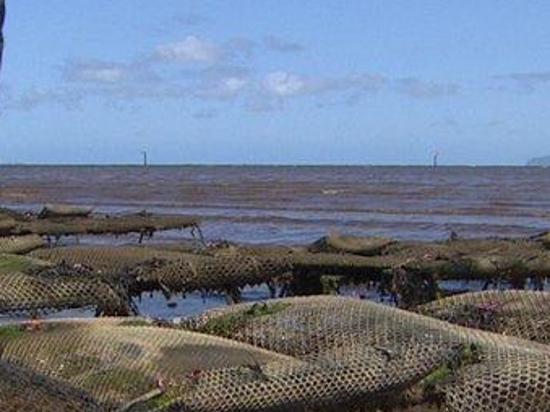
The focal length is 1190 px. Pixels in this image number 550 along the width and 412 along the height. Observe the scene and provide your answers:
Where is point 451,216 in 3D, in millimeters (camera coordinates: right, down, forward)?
(4026, 220, 28540)

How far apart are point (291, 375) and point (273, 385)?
0.08 meters

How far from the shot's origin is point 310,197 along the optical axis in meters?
40.8

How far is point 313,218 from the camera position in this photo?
28344 millimetres

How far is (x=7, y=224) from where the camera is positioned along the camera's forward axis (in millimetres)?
16409

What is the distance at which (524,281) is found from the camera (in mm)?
11371

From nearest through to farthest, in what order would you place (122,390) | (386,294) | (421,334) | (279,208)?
(122,390)
(421,334)
(386,294)
(279,208)

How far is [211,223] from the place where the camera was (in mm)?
26147

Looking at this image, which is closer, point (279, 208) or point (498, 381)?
point (498, 381)

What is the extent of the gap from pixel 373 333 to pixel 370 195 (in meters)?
36.7

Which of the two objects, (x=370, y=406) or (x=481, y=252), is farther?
(x=481, y=252)

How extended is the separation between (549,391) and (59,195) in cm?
4056

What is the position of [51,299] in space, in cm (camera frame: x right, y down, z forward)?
(-130, 55, 690)

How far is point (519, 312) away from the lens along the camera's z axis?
18.4 ft

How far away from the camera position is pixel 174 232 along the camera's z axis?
2466 centimetres

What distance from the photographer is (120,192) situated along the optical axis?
4735cm

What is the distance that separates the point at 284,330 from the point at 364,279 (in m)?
5.31

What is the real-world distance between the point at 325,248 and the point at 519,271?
2312 mm

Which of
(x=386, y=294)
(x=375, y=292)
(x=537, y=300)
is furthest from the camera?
(x=375, y=292)

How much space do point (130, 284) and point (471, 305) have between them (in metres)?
3.42

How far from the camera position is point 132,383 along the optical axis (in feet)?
12.7

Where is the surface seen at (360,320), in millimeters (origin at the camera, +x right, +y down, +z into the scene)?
(344, 467, 5040)

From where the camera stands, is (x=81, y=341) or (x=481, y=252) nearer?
(x=81, y=341)
